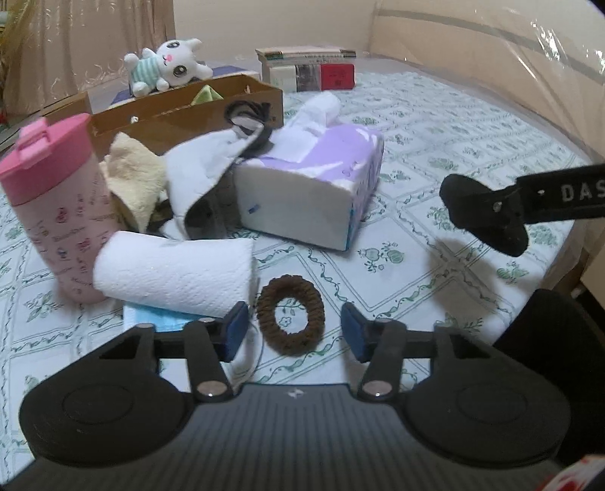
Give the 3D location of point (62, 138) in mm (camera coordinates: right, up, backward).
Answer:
(-145, 64, -123)

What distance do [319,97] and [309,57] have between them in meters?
0.439

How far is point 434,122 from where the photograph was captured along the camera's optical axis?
18.87 inches

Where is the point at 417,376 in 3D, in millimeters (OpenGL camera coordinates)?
(75, -84, -148)

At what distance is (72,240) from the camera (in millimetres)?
156

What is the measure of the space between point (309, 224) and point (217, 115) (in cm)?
25.6

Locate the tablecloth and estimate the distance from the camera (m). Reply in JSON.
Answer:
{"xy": [434, 158], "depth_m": 0.356}

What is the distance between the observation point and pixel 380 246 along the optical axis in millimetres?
231

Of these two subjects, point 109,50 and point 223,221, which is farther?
point 109,50

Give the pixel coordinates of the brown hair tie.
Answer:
(290, 314)

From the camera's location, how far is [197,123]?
0.360 metres

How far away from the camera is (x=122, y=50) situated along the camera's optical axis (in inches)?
54.93

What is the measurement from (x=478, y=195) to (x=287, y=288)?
0.135 m

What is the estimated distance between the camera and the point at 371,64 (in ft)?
3.455

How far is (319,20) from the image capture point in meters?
1.286

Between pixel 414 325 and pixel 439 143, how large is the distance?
0.347m

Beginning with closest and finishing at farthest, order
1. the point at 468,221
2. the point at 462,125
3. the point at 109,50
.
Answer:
the point at 468,221, the point at 462,125, the point at 109,50

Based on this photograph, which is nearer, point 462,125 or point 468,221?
point 468,221

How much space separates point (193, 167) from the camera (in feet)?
0.767
